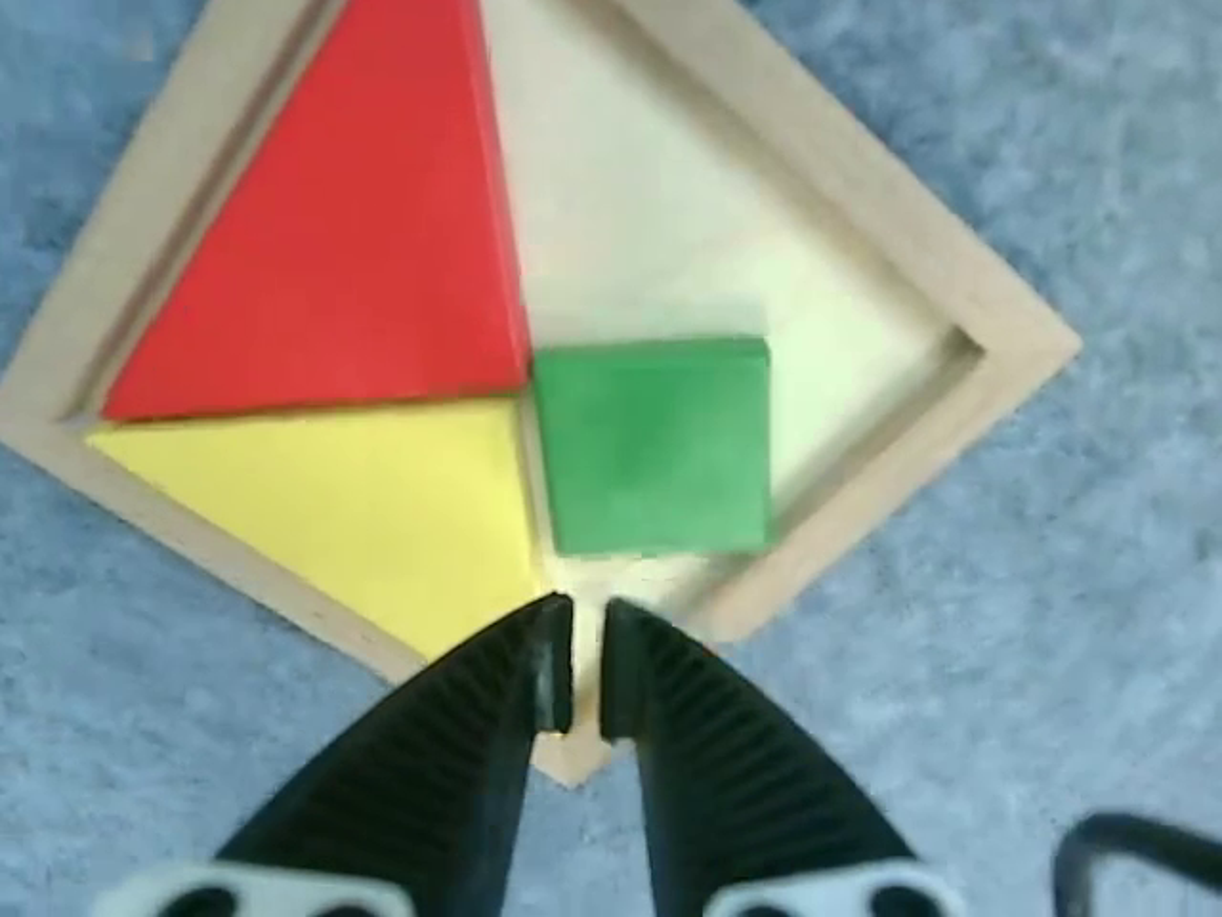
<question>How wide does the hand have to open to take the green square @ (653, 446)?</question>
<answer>~0.035 metres.</answer>
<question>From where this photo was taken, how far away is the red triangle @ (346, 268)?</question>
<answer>~0.122 metres.</answer>
